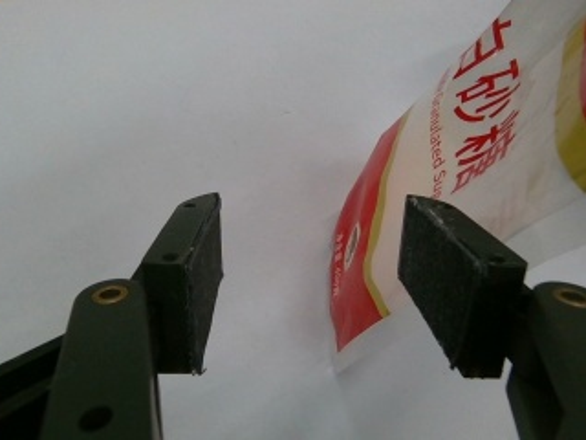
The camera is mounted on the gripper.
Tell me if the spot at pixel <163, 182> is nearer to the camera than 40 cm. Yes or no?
Yes

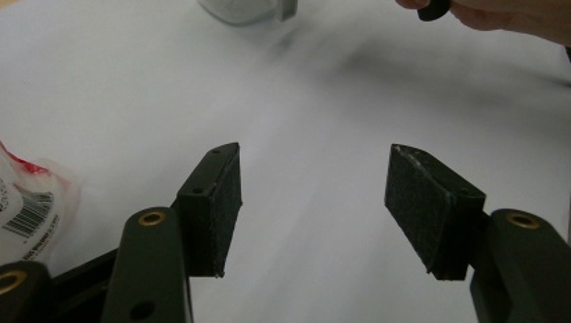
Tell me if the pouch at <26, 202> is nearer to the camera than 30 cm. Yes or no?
Yes

